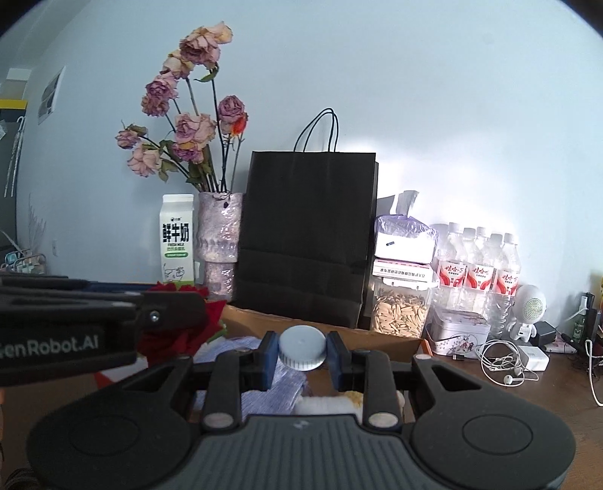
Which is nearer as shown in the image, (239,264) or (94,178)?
(239,264)

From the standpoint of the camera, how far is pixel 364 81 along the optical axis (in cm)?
50.3

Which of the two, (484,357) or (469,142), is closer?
(484,357)

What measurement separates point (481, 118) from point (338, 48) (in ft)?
1.180

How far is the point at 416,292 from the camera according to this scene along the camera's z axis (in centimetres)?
45.1

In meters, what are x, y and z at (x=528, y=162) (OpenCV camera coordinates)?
(0.489, -0.236, 0.421)

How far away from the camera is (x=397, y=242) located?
0.432 meters

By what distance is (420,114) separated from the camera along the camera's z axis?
0.483 m

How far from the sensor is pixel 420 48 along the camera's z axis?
17.22 inches

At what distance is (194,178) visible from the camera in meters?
0.554

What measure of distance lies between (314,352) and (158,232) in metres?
0.811

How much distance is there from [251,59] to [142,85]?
0.473 meters

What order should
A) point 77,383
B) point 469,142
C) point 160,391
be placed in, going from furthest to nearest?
point 469,142 → point 77,383 → point 160,391

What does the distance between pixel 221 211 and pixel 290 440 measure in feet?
1.795

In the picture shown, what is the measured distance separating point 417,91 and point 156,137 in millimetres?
746

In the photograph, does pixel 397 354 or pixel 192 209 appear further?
pixel 192 209

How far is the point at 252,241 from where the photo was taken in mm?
552

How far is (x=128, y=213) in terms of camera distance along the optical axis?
2.687 feet

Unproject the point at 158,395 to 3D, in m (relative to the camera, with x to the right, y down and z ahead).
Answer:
(-0.038, 0.032, 0.062)

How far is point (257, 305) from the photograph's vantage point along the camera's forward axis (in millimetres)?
568

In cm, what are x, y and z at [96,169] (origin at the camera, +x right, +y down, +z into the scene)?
(-83.7, -41.9, 85.7)

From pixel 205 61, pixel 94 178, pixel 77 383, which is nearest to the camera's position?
pixel 77 383

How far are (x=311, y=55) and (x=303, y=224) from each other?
429 mm
